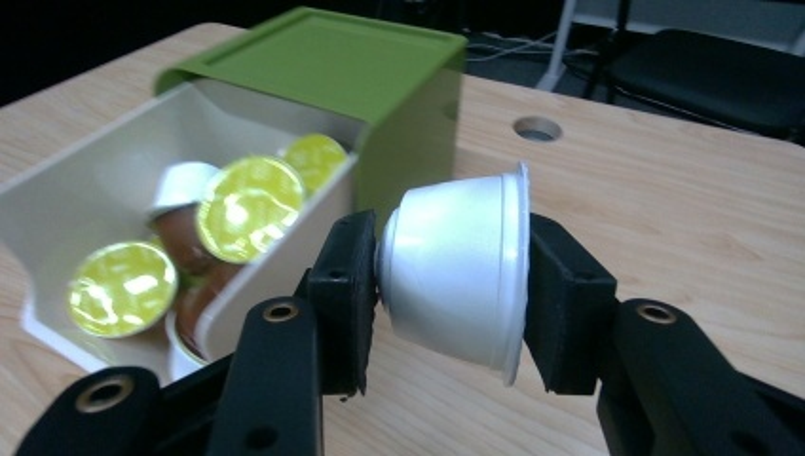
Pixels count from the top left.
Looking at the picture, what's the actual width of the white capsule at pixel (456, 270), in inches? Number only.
1.2

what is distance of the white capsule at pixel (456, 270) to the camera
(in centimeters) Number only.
8.5

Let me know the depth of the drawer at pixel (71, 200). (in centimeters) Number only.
21.1

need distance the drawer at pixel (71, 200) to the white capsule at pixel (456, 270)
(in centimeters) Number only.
22.3

